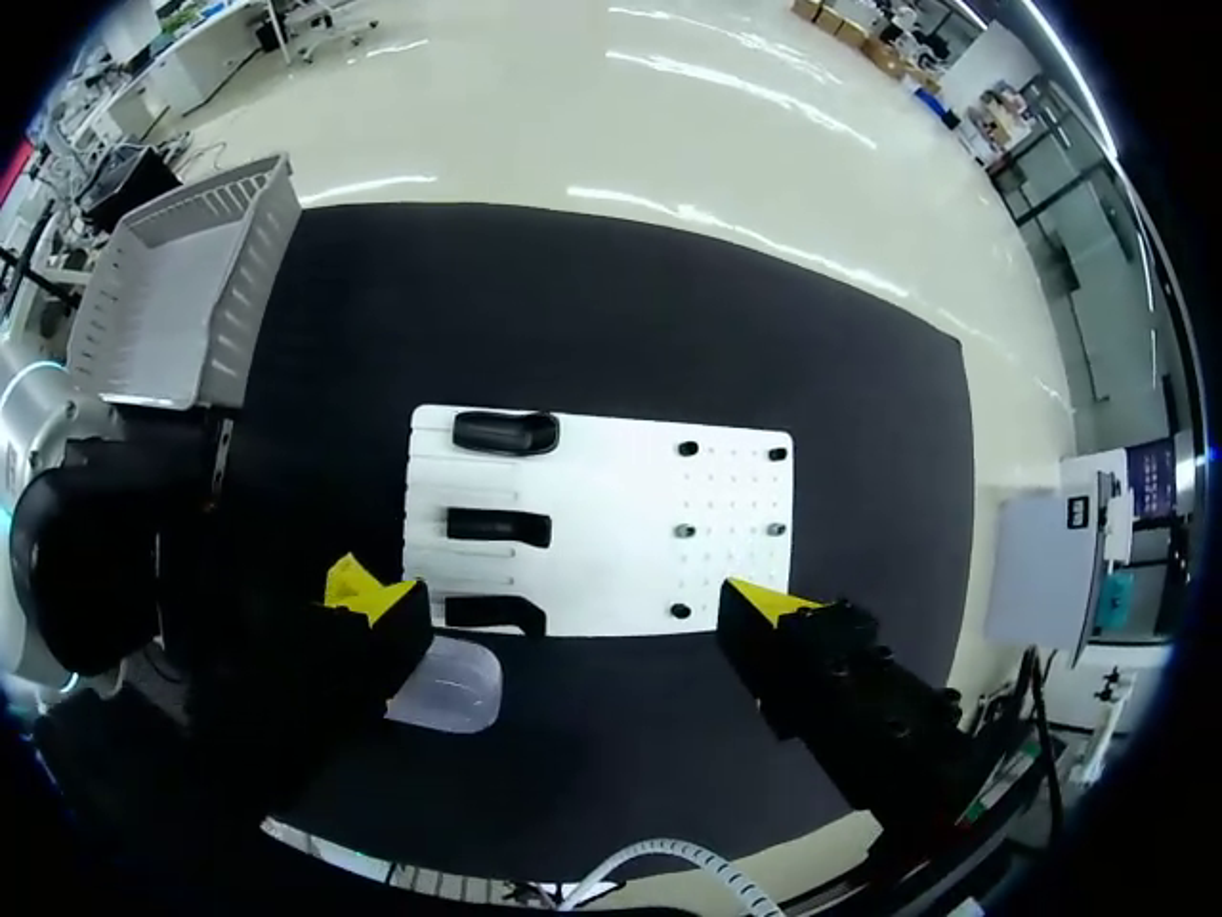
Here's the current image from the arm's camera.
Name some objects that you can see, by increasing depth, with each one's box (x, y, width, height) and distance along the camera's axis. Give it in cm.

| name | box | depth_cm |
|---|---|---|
| black plastic handle | [445, 596, 101, 42] | 23.2 |
| black plastic handle | [447, 508, 105, 40] | 23.8 |
| black plastic handle | [453, 411, 106, 46] | 24.6 |
| white pegboard | [403, 405, 391, 231] | 28.1 |

